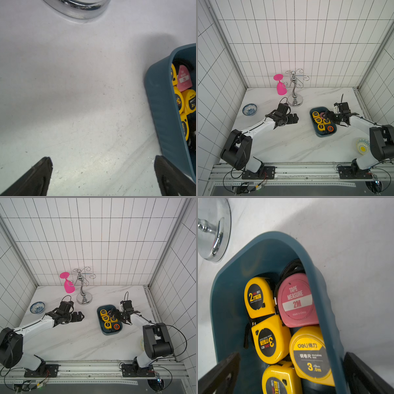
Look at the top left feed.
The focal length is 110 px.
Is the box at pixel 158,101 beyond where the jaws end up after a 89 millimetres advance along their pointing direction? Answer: yes
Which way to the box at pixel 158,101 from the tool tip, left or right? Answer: right
